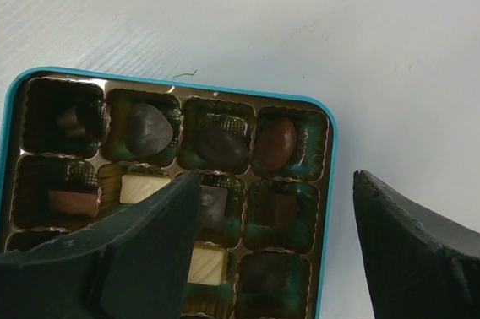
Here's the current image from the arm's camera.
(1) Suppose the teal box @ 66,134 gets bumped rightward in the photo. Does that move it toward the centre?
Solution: Yes.
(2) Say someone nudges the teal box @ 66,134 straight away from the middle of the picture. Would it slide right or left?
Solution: Left.
